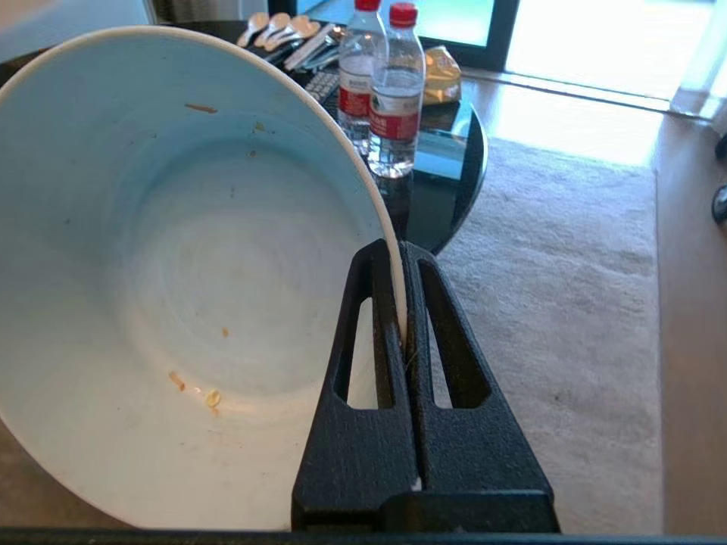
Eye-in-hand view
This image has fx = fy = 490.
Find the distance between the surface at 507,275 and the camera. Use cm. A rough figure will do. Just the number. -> 114
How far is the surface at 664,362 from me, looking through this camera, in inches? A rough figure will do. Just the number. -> 39
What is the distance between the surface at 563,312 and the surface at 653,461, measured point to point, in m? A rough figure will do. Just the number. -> 0.33
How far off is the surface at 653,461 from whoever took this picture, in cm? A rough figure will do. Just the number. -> 83
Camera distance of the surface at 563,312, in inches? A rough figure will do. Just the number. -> 42
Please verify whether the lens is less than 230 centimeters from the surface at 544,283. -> Yes.
